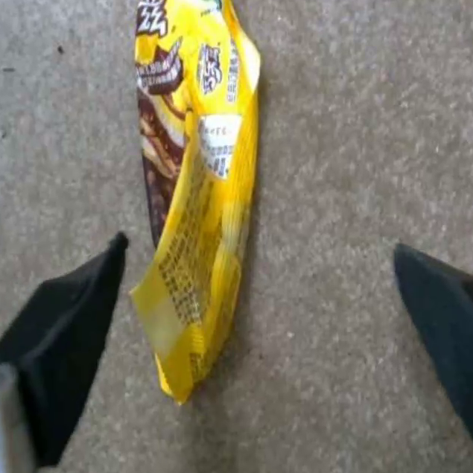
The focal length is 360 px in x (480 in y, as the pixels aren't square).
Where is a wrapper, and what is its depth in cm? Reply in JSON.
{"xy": [197, 202], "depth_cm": 14.2}
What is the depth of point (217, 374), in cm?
15.4
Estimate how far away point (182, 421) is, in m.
0.15
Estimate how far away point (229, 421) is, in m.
0.15
